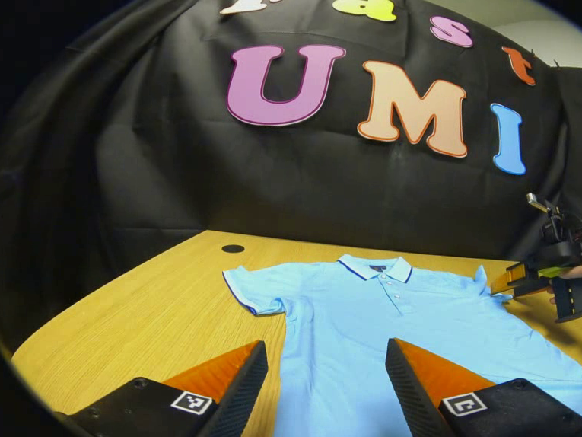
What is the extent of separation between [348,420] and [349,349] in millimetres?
106

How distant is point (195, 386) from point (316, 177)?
58.2cm

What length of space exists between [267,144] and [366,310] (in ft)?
1.659

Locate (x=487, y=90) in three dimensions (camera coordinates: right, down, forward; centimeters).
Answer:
(58.5, -50.6, 48.3)

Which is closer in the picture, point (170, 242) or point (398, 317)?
point (398, 317)

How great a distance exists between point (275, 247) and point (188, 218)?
0.938 ft

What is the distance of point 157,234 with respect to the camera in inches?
26.05

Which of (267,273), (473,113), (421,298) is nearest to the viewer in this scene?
(421,298)

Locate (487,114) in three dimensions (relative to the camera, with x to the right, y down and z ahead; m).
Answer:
(0.566, -0.392, 0.499)

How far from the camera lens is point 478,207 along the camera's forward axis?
0.557 metres

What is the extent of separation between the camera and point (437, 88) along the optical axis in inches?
20.22

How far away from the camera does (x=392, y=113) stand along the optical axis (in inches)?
21.72

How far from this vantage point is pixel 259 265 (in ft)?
1.555

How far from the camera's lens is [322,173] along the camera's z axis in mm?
609

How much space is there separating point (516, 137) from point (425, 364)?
0.854m

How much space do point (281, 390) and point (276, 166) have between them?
0.559 metres

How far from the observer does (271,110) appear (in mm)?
596

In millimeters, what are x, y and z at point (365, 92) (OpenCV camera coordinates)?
(179, -391, 553)

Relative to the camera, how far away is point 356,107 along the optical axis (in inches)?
22.21

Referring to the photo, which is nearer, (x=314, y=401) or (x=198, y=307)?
(x=314, y=401)

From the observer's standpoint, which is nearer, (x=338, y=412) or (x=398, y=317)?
(x=338, y=412)

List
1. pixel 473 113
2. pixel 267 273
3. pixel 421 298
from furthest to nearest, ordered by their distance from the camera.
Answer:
pixel 473 113 → pixel 267 273 → pixel 421 298

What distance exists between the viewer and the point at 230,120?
615 mm
